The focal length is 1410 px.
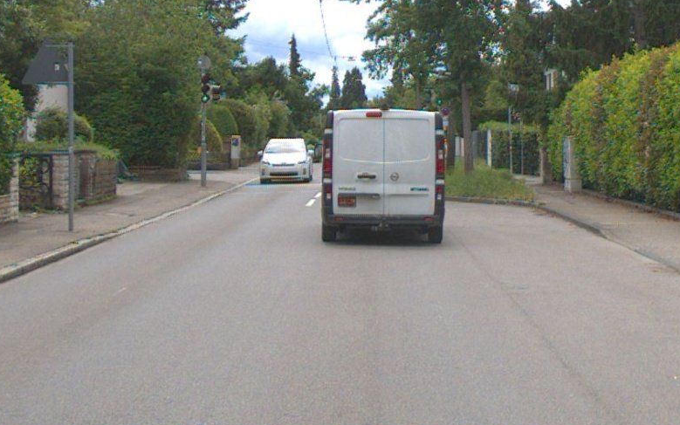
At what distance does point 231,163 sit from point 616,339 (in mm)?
53205

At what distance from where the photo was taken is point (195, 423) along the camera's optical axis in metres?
7.76

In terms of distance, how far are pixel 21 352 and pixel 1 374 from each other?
109 cm

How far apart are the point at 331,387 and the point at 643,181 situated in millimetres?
19506

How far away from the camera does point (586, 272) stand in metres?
17.2

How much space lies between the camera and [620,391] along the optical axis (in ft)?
29.4

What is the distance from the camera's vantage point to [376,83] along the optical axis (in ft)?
209

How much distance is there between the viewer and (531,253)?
20038mm

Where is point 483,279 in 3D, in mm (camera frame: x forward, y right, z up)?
(16094, 1641, -736)

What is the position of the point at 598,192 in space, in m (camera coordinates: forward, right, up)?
(35.31, 6.52, 0.47)

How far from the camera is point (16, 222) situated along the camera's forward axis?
25.0 metres

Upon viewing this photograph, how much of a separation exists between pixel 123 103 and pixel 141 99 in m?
0.62

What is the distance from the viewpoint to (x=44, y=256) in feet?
61.6

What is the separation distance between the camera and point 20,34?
3328 centimetres

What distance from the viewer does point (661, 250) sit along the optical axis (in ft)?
66.4

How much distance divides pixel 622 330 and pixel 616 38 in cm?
3127

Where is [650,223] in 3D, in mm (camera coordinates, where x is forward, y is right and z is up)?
(24818, 5522, -191)
